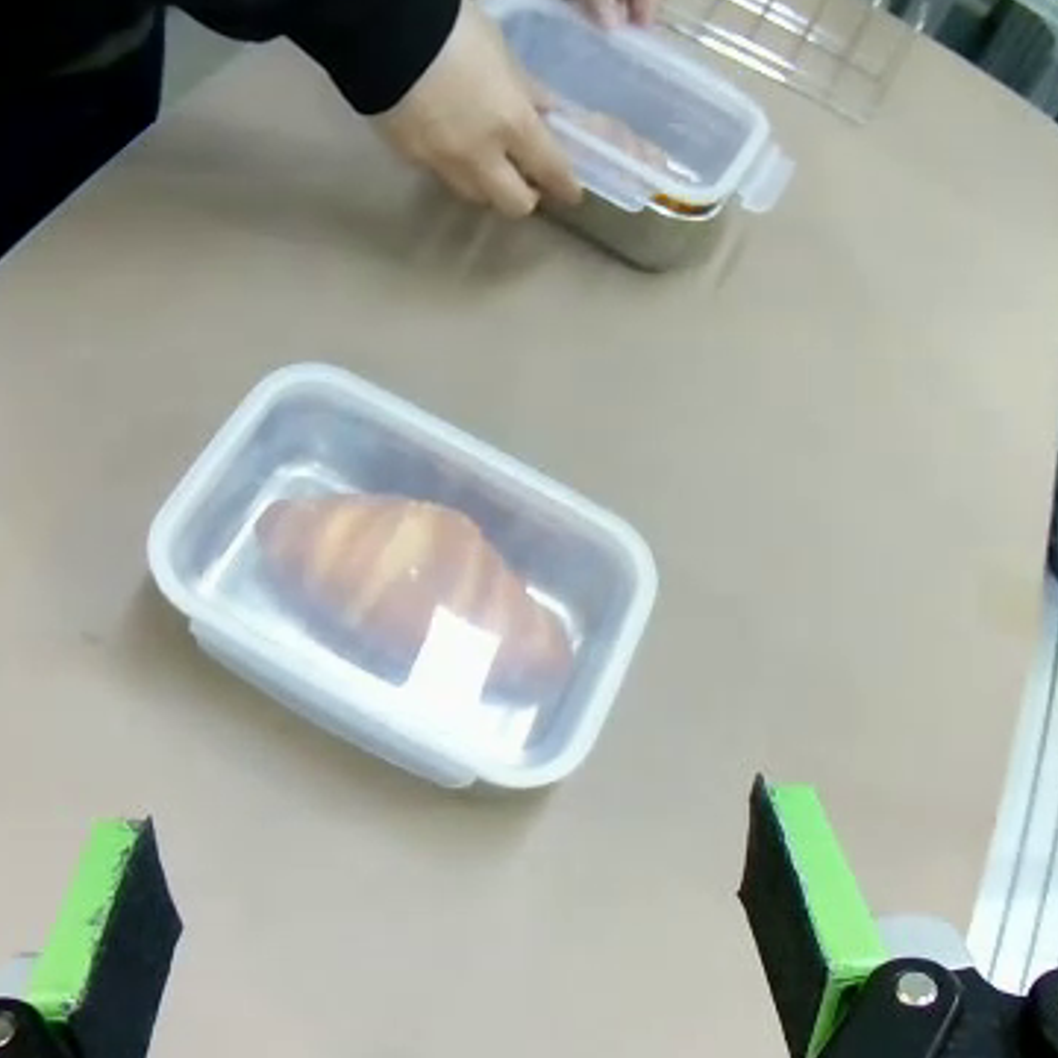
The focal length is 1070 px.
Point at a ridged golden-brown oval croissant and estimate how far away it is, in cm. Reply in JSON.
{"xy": [368, 565], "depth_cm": 44.3}
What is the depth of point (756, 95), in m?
0.747
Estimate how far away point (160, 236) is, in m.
0.558
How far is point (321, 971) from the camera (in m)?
0.393
